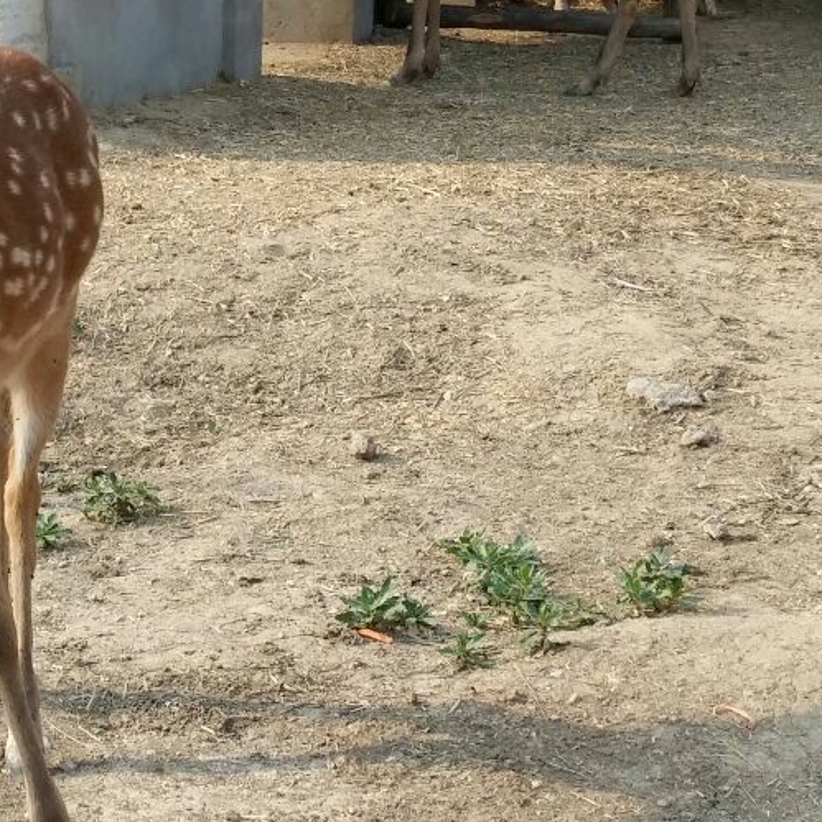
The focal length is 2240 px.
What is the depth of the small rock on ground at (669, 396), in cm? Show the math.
Edges: (625, 390), (704, 403)
Actual size ≈ 23.7 cm
Apparent size = √((704 − 625)² + (403 − 390)²) = 80 px
Distance = focal length × actual size ÷ apparent size = 2240 × 23.7 ÷ 80 = 663.6 cm
